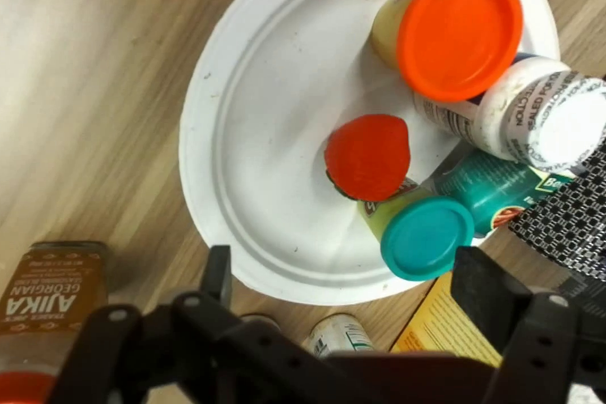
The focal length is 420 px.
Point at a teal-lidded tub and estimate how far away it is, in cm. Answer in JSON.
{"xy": [427, 237], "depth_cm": 21.7}
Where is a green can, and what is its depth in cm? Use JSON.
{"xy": [496, 186], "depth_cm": 22.1}
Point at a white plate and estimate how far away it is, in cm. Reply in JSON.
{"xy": [274, 161], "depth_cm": 23.6}
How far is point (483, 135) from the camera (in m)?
0.186
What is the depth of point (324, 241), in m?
0.271
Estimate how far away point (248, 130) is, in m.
0.222
